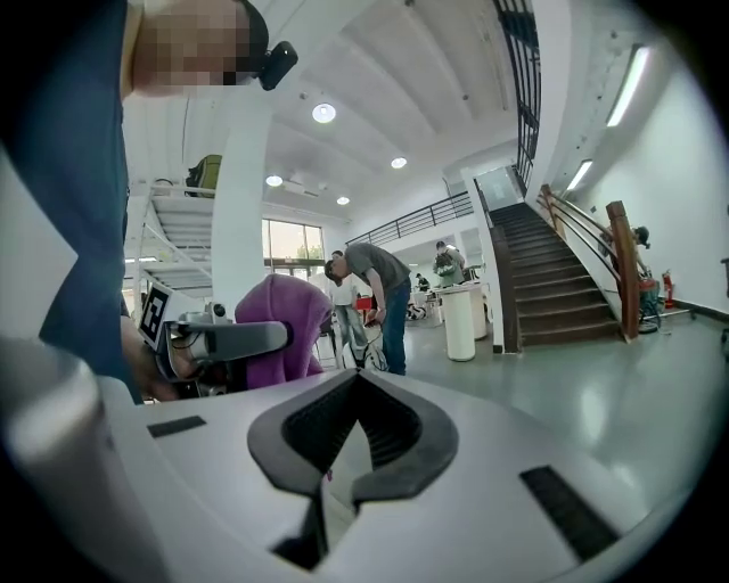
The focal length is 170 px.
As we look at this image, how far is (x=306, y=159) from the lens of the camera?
459.7cm

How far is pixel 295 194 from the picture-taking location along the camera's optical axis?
580.8 cm

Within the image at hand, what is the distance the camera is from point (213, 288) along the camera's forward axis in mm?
618

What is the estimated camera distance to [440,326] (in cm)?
312.2

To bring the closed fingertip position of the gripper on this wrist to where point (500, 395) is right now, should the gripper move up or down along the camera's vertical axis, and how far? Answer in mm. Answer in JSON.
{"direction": "down", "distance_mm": 692}

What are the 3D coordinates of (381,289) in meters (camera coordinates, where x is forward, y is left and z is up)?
(1.378, -0.144, -0.016)

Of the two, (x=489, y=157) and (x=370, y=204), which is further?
(x=370, y=204)

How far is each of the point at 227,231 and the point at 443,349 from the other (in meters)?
2.364

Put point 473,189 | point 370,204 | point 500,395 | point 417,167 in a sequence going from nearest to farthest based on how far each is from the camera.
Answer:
1. point 500,395
2. point 473,189
3. point 417,167
4. point 370,204

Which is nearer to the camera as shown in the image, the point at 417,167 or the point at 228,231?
the point at 228,231

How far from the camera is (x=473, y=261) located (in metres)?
5.727

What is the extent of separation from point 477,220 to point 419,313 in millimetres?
2847

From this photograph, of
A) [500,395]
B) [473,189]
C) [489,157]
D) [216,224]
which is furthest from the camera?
[489,157]

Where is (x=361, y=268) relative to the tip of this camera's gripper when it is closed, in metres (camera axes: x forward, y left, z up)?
(1.294, 0.005, 0.214)

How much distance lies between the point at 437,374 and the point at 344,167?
636.9cm

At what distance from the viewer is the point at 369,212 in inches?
290.74

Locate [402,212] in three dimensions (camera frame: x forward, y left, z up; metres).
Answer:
(6.349, -1.550, 2.962)

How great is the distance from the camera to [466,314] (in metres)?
1.543

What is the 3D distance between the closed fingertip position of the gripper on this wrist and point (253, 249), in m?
0.881

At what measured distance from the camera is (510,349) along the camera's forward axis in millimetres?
1378

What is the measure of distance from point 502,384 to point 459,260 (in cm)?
236.3

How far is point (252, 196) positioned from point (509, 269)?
211.9 centimetres

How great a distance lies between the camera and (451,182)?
5649mm

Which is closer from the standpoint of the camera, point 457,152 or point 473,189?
point 473,189

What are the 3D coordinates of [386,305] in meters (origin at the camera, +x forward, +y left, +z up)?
(1.476, -0.204, -0.156)

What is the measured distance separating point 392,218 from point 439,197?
1.990m

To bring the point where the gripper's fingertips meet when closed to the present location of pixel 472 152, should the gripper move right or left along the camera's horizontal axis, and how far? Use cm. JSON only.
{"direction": "right", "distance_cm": 345.6}
